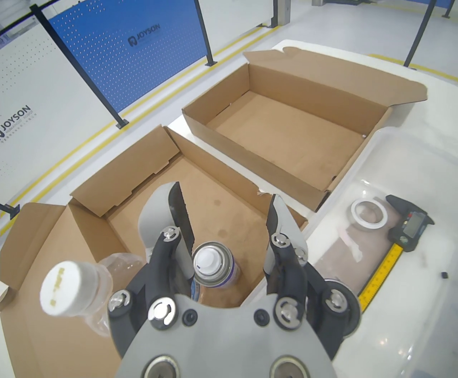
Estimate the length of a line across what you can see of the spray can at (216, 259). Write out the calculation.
Actual size ≈ 4.2 cm
Edges: (216, 241), (216, 287)
Size in the image = 287 - 241 = 46 px
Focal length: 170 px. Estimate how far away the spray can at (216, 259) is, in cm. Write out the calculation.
Distance from the camera = focal length * actual size / size in the image = 170 * 4.2 / 46 = 15.5 cm
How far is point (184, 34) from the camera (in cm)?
188.5
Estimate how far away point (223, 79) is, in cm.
37.6
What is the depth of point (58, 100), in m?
1.477
